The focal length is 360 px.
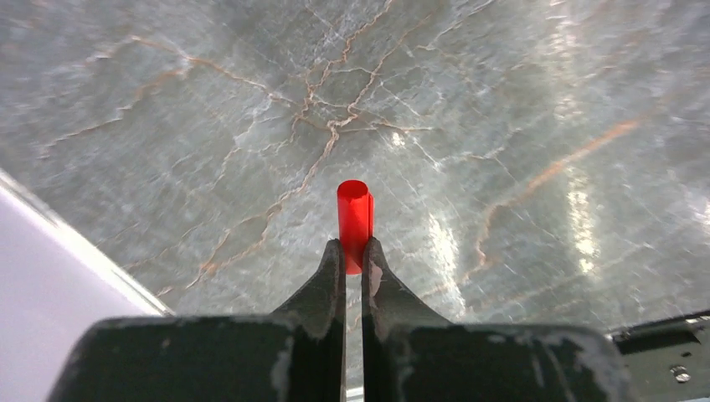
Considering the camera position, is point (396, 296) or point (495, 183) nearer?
point (396, 296)

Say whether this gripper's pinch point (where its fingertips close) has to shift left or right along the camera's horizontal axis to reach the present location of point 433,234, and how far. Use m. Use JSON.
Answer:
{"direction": "right", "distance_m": 0.043}

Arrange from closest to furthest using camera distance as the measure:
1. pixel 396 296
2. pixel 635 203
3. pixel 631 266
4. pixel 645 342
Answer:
pixel 396 296
pixel 635 203
pixel 631 266
pixel 645 342

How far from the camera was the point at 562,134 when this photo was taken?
166 mm

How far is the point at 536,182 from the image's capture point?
0.597 ft

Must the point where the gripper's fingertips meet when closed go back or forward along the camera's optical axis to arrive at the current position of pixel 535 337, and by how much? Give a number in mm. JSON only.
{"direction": "back", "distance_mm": 117}

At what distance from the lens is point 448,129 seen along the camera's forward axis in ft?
0.542

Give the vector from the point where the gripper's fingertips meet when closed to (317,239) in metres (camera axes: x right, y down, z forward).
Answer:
(-0.023, 0.003, 0.058)

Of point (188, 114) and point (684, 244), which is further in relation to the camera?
point (684, 244)

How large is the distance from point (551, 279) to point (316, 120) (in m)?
0.173

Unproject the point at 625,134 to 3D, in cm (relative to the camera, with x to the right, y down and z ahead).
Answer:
(12.2, -3.1, 16.5)

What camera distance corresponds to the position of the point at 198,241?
0.688ft

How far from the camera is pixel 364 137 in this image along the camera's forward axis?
16.9 cm

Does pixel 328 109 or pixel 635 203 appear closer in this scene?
pixel 328 109

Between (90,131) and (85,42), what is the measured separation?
0.139 ft

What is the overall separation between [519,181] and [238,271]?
17.0cm

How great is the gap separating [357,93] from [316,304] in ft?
0.335

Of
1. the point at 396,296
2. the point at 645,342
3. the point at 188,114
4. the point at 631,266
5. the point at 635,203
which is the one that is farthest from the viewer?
the point at 645,342

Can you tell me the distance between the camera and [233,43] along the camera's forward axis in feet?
0.474

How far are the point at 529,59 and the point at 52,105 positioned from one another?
20.9 cm

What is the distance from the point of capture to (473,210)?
0.193 m

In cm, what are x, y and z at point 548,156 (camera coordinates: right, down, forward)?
(9.0, -2.2, 17.3)

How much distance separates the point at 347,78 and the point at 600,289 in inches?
8.11

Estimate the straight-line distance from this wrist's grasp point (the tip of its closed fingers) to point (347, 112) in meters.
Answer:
0.060

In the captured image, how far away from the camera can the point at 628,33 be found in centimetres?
14.0

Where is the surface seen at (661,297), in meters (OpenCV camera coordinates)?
(0.195, 0.062, 0.233)

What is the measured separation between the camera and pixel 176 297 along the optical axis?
24.1 cm
